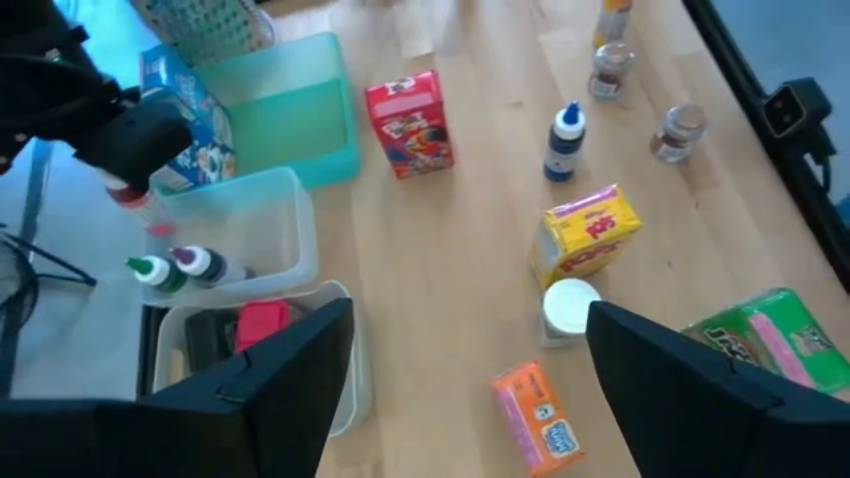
Query: Between the orange box located at <547, 442> and the red-lidded spice container located at <680, 133>, which sits farther from the robot's fingertips?
Result: red-lidded spice container
Query: Tell me if the yellow box located at <589, 226> is on the left or right side of the fingertips as seen in the image.
Result: right
Query: The yellow box located at <589, 226> won't move. To reach it, does the orange box located at <547, 442> go up or down in the image?
Result: up
